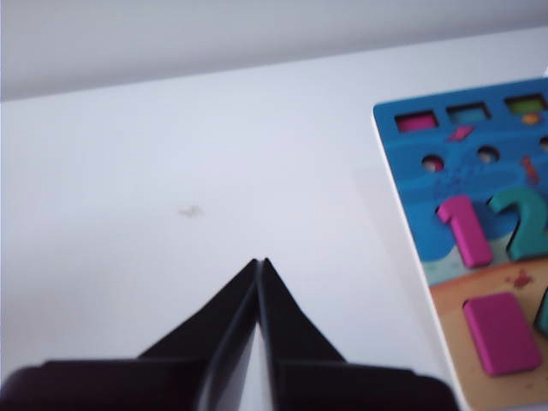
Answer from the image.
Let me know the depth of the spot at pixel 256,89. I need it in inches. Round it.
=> 19 in
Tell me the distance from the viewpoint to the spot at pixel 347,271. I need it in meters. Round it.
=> 0.30 m
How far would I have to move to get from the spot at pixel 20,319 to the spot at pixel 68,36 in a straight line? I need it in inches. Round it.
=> 13 in
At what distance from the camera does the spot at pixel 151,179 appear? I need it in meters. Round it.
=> 0.37 m
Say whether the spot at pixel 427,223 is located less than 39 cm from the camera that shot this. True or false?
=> True
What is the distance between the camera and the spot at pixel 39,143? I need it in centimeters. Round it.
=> 42 cm
